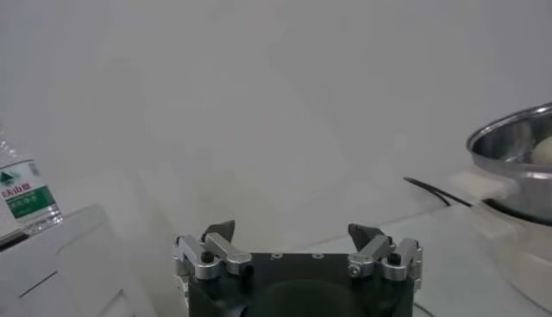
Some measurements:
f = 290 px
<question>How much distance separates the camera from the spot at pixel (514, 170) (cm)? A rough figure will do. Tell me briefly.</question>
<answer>Measured from the camera, the spot at pixel (514, 170) is 33 centimeters away.</answer>
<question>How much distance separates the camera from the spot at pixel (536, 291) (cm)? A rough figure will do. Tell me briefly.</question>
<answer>Measured from the camera, the spot at pixel (536, 291) is 36 centimeters away.</answer>
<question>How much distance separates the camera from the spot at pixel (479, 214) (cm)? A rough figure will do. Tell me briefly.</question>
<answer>Measured from the camera, the spot at pixel (479, 214) is 39 centimeters away.</answer>
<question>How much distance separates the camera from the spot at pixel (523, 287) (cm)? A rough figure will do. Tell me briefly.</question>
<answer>Measured from the camera, the spot at pixel (523, 287) is 38 centimeters away.</answer>
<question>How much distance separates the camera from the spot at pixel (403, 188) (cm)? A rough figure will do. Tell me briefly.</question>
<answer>Measured from the camera, the spot at pixel (403, 188) is 69 centimeters away.</answer>
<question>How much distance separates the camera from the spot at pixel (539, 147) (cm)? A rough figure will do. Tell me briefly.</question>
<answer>Measured from the camera, the spot at pixel (539, 147) is 43 centimeters away.</answer>
